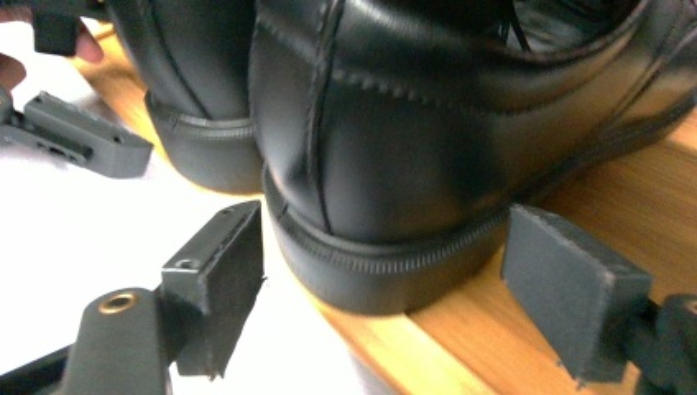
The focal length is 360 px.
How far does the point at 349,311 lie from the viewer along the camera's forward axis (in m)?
0.124

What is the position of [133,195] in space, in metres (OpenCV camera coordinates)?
(-0.106, -0.001, 0.176)

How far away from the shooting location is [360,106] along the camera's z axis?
3.14 inches

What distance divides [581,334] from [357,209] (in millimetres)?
57

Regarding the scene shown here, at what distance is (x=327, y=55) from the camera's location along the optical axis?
7.6 centimetres

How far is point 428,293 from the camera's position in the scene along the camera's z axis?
0.403 feet

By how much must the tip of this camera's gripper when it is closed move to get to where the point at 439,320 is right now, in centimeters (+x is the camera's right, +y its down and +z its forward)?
(2.4, 3.7, 1.4)

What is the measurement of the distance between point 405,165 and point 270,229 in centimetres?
8.7

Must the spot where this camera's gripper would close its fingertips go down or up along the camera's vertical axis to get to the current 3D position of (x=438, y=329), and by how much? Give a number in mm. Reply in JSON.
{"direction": "down", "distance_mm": 40}

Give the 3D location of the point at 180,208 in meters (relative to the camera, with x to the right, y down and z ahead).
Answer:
(-0.080, 0.005, 0.170)

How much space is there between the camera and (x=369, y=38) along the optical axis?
72 millimetres

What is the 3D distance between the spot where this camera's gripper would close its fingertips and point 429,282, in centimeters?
2.9

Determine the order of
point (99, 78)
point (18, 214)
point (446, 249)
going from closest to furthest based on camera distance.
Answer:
point (446, 249)
point (18, 214)
point (99, 78)

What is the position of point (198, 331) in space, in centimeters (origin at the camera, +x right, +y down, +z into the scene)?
(-2.7, 2.5, 6.5)

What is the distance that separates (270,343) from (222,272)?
71 mm

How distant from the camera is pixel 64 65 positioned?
25.8 centimetres

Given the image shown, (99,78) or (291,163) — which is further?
(99,78)

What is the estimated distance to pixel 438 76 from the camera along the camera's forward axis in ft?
0.248

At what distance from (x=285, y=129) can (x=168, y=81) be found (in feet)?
0.229

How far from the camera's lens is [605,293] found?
0.063m

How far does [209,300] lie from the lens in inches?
2.56

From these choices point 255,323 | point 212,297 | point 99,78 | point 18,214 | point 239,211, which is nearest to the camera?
point 212,297

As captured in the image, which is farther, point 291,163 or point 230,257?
point 291,163

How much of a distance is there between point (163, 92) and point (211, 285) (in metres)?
0.107

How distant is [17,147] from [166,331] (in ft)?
0.729

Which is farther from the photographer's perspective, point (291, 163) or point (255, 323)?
point (255, 323)

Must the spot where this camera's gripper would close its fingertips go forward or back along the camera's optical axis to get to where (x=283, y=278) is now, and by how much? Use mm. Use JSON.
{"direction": "forward", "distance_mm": 31}
